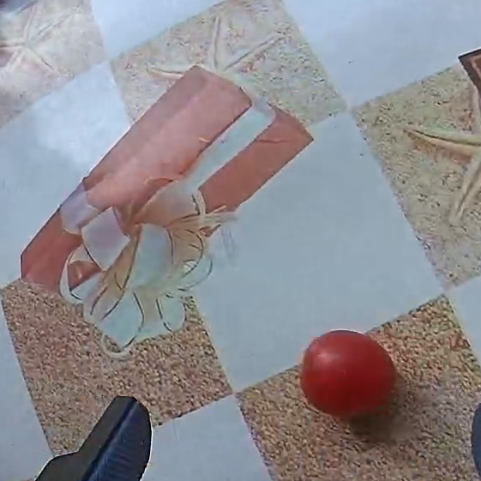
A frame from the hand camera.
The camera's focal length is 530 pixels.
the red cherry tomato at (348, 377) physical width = 2.4 cm
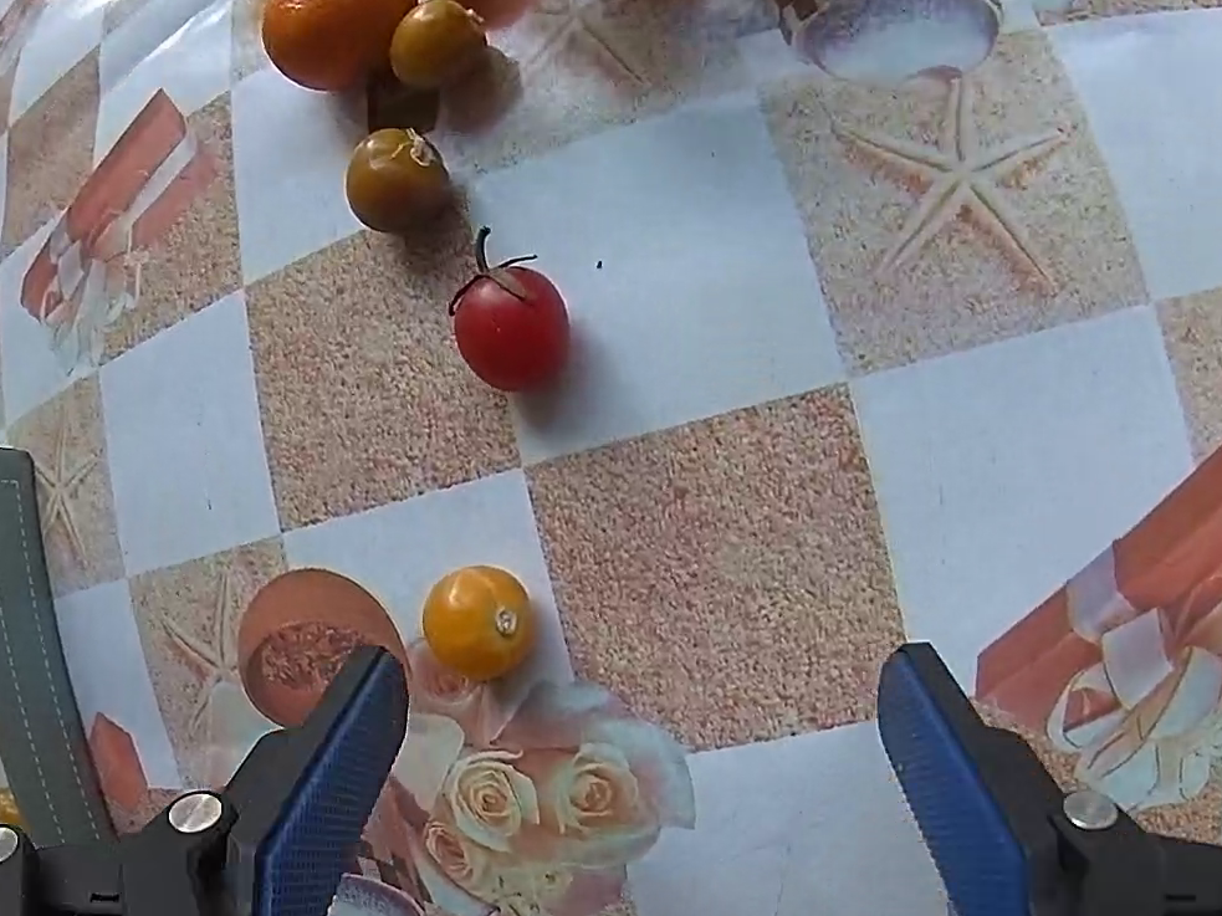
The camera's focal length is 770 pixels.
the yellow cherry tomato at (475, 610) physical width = 2.1 cm
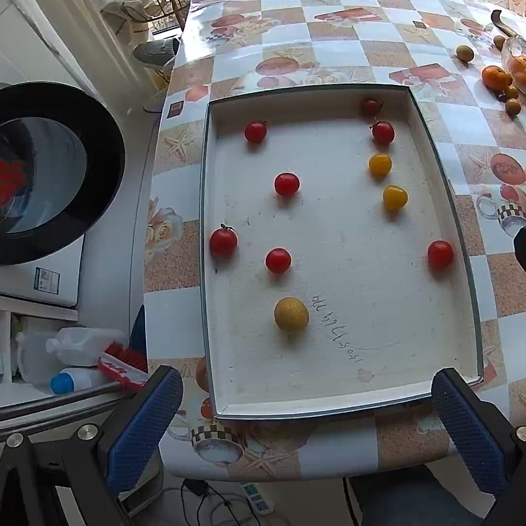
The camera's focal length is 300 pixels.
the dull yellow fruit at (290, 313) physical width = 2.5 cm
